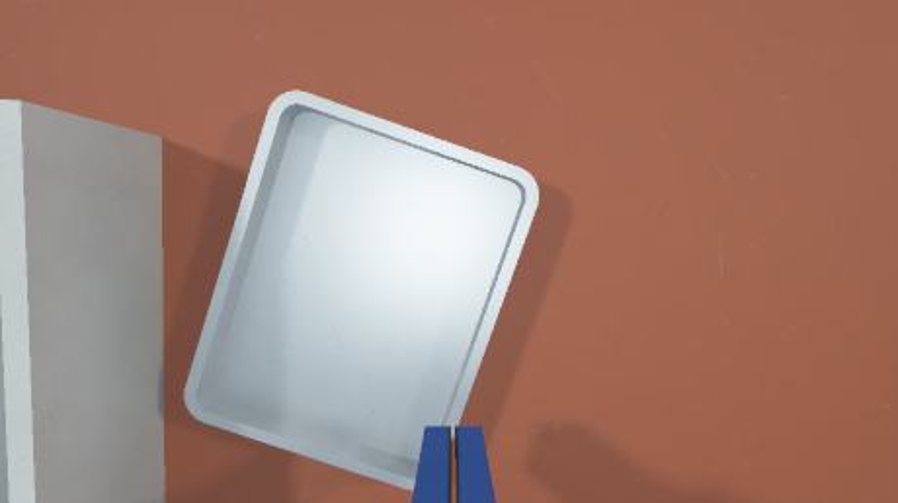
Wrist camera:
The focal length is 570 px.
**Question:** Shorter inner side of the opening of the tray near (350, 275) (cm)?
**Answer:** 7.9

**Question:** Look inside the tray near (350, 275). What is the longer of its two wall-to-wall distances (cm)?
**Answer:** 10.2

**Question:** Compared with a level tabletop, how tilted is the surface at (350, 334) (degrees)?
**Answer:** 0

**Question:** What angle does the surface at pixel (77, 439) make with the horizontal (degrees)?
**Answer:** 90

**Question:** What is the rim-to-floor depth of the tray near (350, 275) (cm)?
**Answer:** 1.4

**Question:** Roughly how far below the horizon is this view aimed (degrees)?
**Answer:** 86

